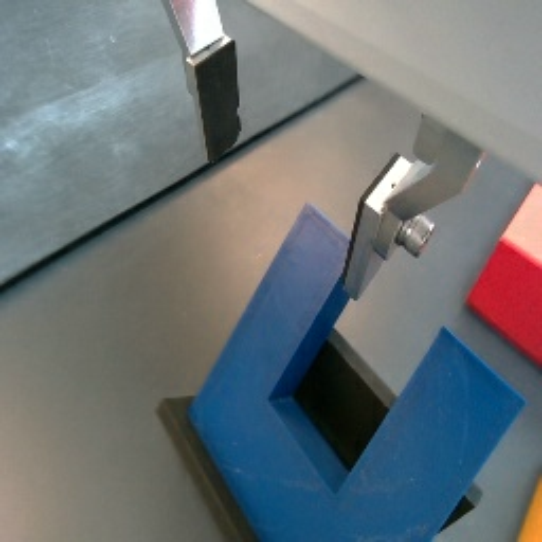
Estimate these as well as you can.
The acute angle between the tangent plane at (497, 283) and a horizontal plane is 90 degrees.
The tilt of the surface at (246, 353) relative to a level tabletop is 40 degrees.
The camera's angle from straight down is 42 degrees.
